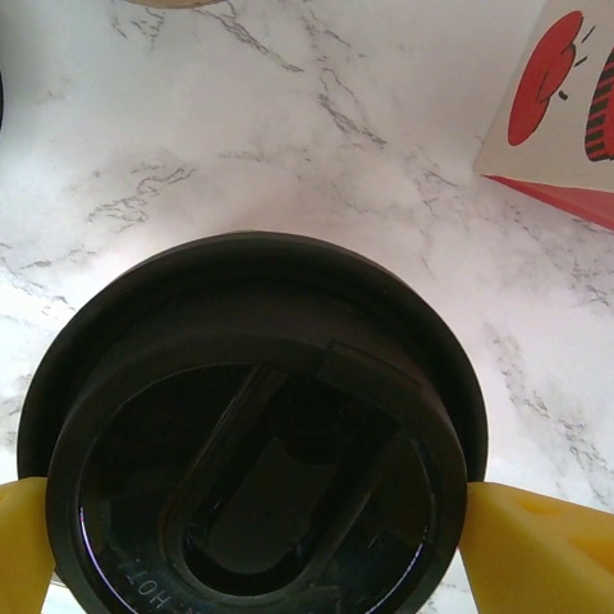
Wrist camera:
[request] To aim at the takeout coffee at (x=257, y=493), where should the TCP go, across and up or down? No need to be exact.
[reply] 0 millimeters left, then 10 millimeters up
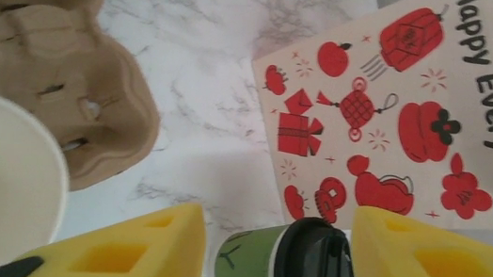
[request] To aim at the coffee, where should the TCP go, across and up or down? No need to be exact.
[reply] 5 millimeters right, then 168 millimeters down
